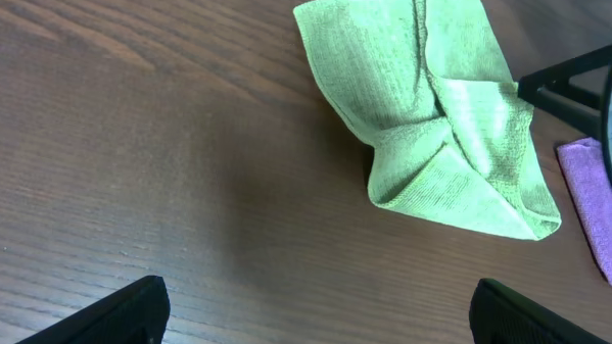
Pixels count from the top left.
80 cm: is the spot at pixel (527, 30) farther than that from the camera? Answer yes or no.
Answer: No.
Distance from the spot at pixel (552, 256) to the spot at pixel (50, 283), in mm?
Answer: About 385 mm apart.
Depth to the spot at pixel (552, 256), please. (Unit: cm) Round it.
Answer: It's roughly 29 cm from the lens.
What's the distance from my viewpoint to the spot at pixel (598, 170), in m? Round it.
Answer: 0.31 m or so.
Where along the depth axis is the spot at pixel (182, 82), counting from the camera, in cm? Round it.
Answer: About 24 cm.
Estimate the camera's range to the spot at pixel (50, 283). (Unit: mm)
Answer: 194 mm, roughly.
